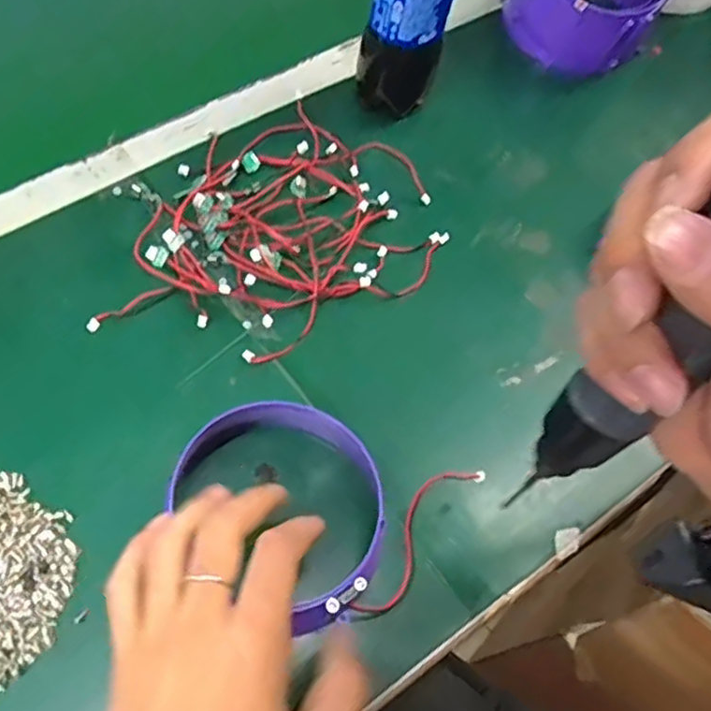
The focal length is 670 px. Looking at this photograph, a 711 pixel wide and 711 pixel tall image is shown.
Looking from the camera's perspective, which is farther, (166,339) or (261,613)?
(166,339)

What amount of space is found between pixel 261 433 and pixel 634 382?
24.8 cm

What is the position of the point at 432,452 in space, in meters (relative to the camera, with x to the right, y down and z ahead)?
(0.049, 0.063, 0.439)

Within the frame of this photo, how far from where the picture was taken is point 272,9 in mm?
843

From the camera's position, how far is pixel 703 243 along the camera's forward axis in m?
0.181

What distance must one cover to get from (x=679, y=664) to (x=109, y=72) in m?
0.981

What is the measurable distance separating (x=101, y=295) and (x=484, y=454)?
27.7 centimetres

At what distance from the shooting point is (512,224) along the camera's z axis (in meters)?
0.533

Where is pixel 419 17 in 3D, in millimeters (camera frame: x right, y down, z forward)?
(43, -235, 490)

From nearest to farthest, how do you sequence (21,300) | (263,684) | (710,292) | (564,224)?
(710,292) → (263,684) → (21,300) → (564,224)

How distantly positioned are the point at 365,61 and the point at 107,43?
0.558 m

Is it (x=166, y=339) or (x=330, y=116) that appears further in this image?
(x=330, y=116)

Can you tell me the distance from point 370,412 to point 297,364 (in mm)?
58

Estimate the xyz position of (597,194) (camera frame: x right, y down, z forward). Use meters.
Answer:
(0.181, -0.121, 0.540)

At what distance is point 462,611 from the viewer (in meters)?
0.428

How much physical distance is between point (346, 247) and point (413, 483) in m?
0.177

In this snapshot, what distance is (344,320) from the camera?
46.5 cm

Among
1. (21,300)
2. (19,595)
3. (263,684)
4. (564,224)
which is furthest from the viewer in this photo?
(564,224)

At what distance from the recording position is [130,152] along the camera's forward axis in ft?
1.688

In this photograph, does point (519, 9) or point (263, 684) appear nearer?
point (263, 684)

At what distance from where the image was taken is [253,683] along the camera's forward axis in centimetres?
24.2

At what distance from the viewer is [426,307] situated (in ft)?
1.561

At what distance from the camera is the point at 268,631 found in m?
0.252
